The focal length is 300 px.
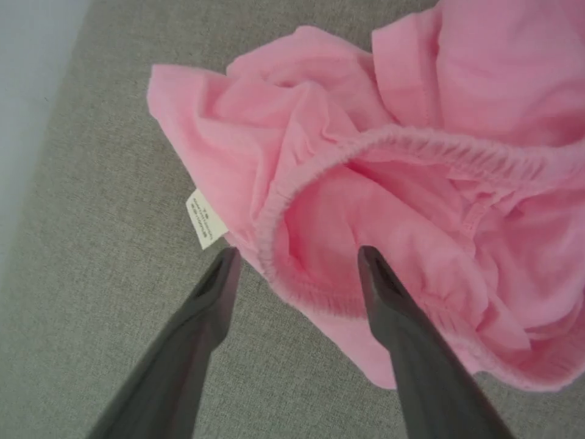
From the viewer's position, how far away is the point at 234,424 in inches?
6.62

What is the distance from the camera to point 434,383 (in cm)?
5.9

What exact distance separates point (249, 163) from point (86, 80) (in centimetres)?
18.3

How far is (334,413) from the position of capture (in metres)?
0.155

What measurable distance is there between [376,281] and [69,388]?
0.232 metres

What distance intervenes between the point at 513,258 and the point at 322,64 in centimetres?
11.5

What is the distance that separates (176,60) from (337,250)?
166 mm

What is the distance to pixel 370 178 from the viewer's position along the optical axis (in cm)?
12.1

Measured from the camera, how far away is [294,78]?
13.4 centimetres

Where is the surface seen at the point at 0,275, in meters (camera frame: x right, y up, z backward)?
(-0.231, -0.045, -0.241)

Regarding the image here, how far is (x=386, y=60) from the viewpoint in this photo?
0.123 metres

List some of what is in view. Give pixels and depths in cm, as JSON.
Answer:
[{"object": "small white label", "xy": [205, 217], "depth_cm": 17.2}]

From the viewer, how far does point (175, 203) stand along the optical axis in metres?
0.184

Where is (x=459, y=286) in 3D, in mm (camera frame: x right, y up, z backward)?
(61, -25, -107)

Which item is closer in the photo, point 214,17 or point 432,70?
point 432,70

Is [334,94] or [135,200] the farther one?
[135,200]

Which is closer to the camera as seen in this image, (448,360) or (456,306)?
(448,360)

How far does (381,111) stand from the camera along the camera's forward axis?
0.128m
